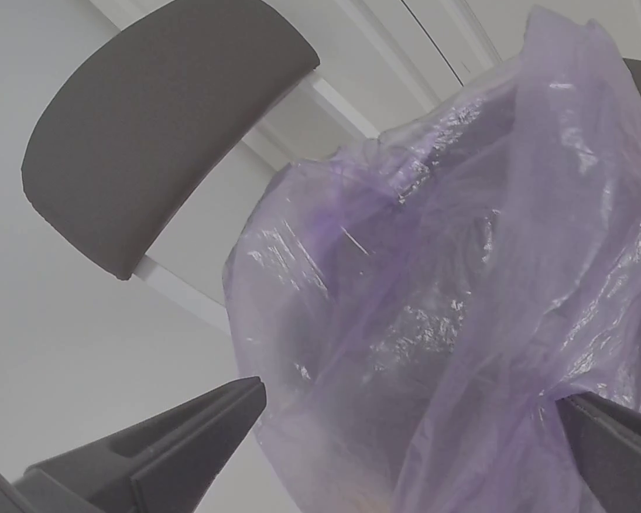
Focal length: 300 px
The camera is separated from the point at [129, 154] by 29.8 centimetres.
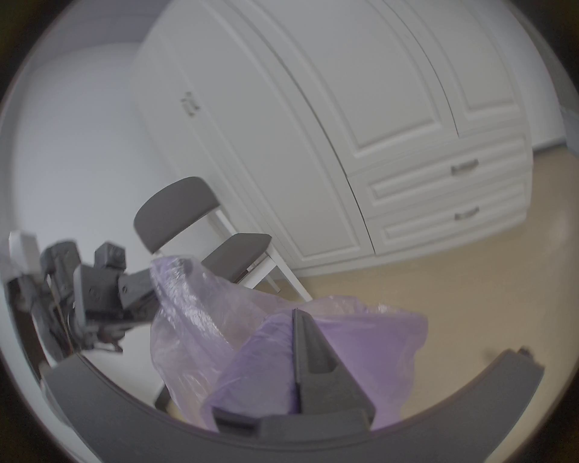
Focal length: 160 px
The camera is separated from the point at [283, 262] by 47.9 centimetres.
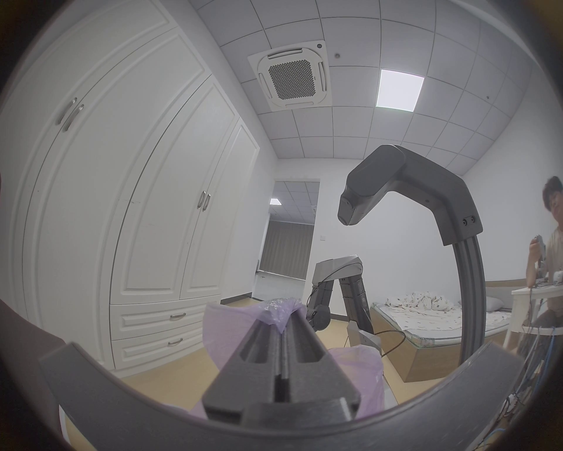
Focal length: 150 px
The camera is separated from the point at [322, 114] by 189.5 centimetres.
